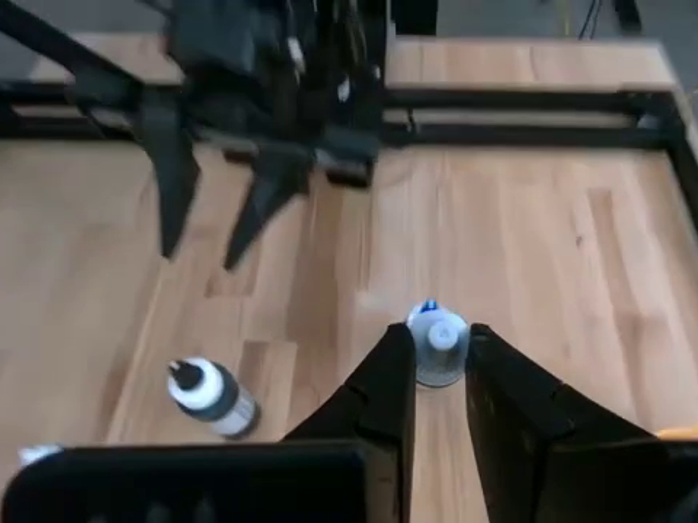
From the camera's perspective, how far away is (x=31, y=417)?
1.250 ft

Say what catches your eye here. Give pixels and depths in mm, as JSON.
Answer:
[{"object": "blue-topped bottle", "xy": [435, 346], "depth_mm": 98}]

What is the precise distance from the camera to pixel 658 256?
1.327 ft

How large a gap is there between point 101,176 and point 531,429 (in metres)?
0.541

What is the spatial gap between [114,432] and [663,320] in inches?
17.64

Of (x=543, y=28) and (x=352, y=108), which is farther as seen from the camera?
(x=543, y=28)

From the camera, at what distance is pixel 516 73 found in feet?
1.777

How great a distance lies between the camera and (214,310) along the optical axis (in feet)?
1.362

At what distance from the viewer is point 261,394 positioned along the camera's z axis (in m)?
0.373

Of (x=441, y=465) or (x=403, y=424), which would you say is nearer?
(x=403, y=424)

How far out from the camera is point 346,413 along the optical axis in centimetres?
6.6

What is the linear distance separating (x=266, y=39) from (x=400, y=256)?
0.763 ft

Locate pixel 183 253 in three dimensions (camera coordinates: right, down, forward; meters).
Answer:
(-0.150, -0.007, 0.450)

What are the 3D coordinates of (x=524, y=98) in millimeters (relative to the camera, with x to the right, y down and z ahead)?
(193, -179, 498)

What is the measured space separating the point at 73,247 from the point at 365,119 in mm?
324

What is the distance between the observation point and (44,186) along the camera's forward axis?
508 mm

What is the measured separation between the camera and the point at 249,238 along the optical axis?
0.288 metres

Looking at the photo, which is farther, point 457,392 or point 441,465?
point 457,392
